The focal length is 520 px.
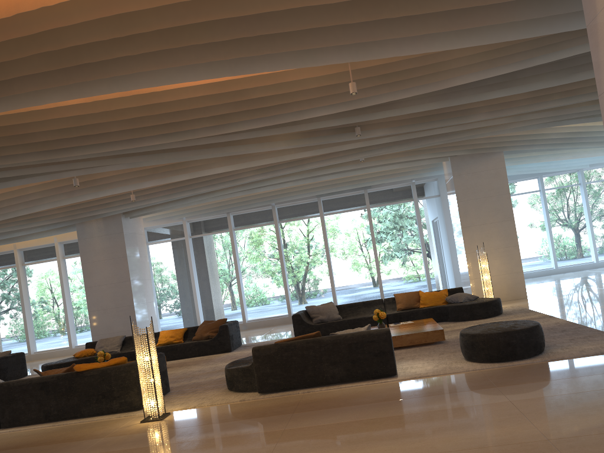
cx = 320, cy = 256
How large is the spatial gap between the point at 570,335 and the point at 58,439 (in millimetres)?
6326

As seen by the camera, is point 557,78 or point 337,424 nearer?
point 337,424

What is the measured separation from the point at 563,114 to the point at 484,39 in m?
4.68

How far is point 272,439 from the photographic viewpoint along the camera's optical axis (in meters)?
4.49

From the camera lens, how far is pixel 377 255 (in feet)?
49.6

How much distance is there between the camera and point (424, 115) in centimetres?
875

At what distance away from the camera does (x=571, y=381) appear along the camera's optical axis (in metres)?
4.82

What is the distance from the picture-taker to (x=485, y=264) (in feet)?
37.2

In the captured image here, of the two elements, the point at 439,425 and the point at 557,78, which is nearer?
the point at 439,425

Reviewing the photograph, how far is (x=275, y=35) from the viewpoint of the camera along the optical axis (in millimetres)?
5224

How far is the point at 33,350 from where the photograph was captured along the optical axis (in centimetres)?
1634

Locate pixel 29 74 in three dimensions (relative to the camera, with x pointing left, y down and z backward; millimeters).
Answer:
(2908, -1820, -5229)

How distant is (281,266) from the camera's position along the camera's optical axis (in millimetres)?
15400

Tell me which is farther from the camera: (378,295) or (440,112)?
(378,295)

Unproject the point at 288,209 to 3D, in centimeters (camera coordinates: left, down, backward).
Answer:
(94, -142, -1563)

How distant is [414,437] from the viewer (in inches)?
157

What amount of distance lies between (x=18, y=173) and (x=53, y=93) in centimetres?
315

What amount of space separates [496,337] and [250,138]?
16.2ft

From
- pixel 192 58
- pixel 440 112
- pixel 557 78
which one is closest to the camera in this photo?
pixel 192 58

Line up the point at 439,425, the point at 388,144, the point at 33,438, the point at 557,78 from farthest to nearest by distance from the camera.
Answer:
1. the point at 388,144
2. the point at 557,78
3. the point at 33,438
4. the point at 439,425

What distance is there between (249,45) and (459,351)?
4.61 meters

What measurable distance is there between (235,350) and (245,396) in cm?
469

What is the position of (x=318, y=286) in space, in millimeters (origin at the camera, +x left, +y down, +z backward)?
(56, 897, -15505)
